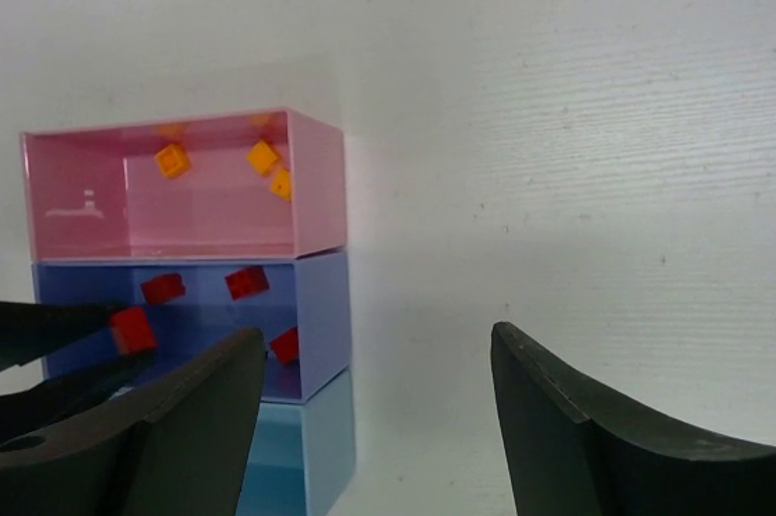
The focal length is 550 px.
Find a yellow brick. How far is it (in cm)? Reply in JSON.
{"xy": [261, 156], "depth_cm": 33.6}
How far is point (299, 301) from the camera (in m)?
0.273
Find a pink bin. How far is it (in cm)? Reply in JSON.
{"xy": [103, 204], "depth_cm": 35.8}
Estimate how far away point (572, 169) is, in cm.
30.3
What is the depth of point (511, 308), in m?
0.320
